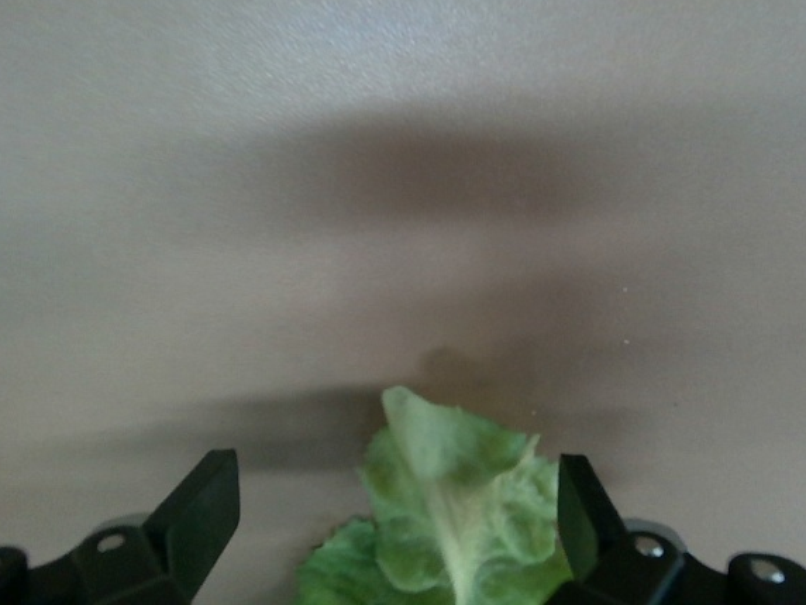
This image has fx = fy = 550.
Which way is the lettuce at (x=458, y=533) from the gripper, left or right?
right
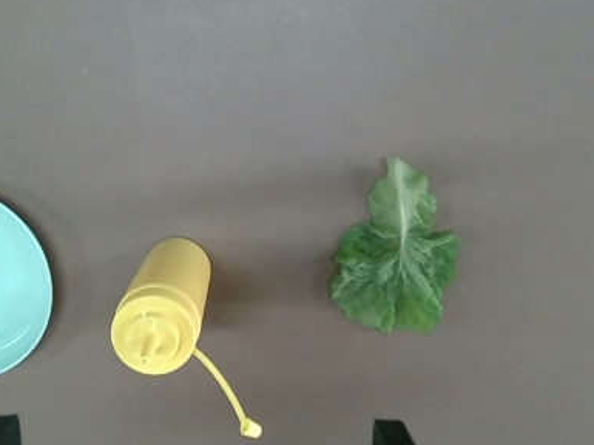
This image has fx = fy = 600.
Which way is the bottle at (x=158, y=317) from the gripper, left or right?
left
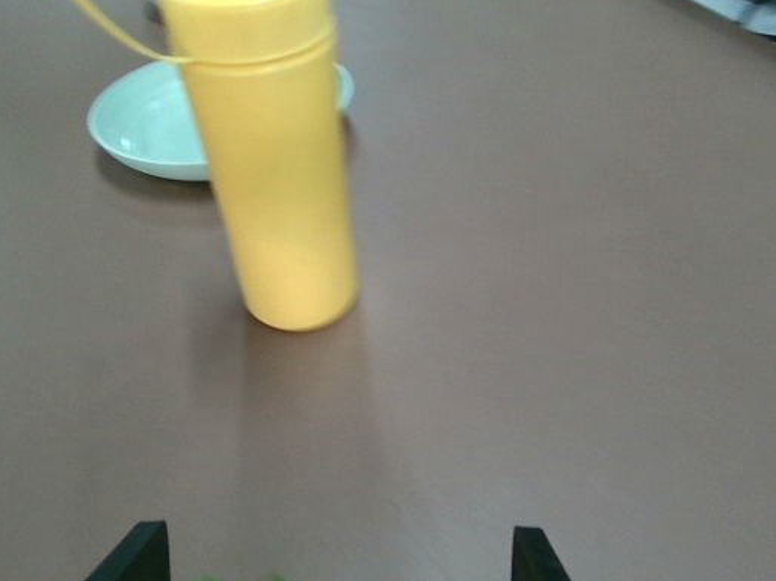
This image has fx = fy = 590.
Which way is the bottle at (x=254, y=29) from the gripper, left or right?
left
